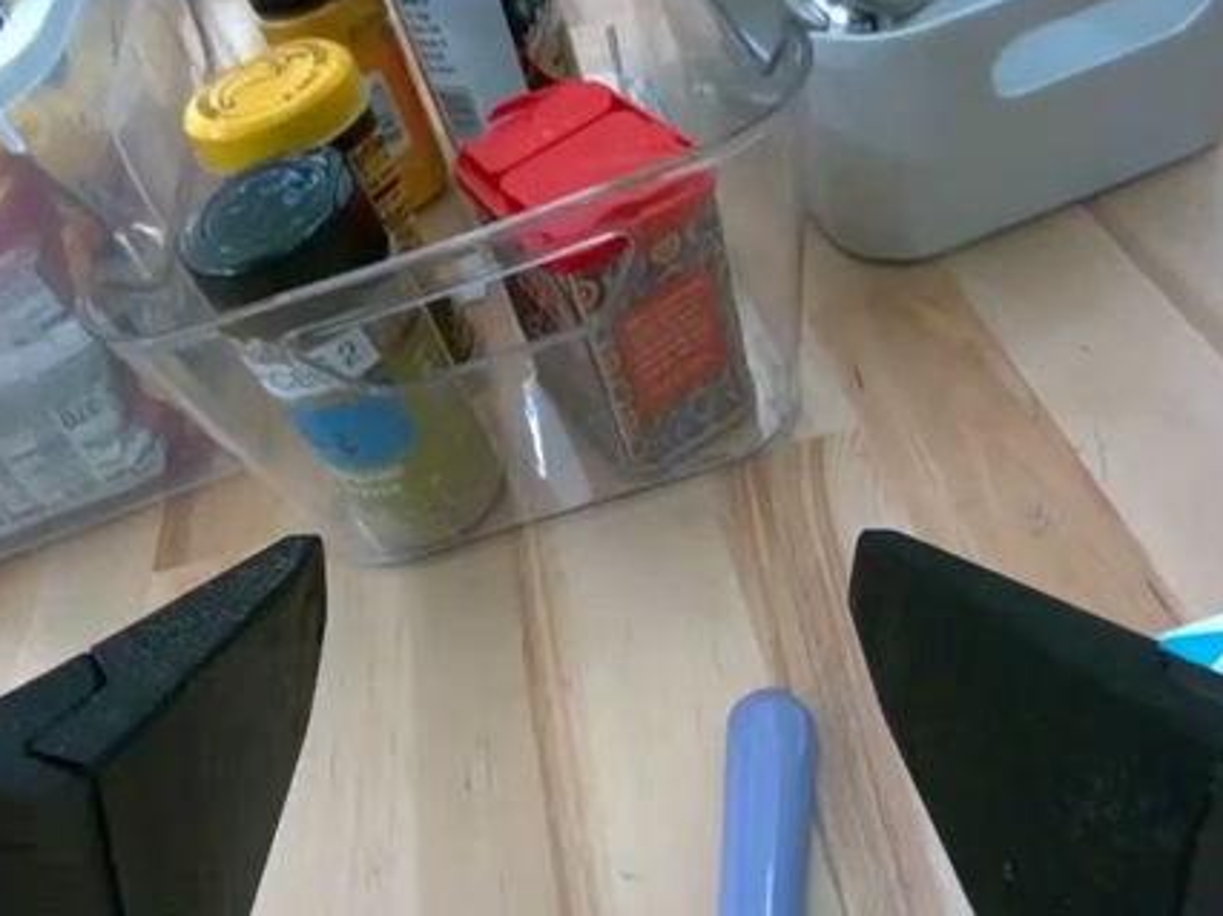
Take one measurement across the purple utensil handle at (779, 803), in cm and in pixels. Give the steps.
Real span ≈ 1.8 cm
Opposite edges: (721, 800), (813, 805)
Span in the image = √((813 - 721)² + (805 - 800)²) = 92 px
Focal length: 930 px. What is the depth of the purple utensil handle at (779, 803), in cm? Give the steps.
Depth = focal length × real span / span in the image = 930 × 1.8 / 92 = 18.2 cm
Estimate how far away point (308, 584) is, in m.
0.100
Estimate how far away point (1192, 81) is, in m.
0.236
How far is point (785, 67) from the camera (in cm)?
19.4
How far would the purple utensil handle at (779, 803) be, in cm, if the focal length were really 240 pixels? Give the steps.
Depth = focal length × real span / span in the image = 240 × 1.8 / 92 = 4.7 cm
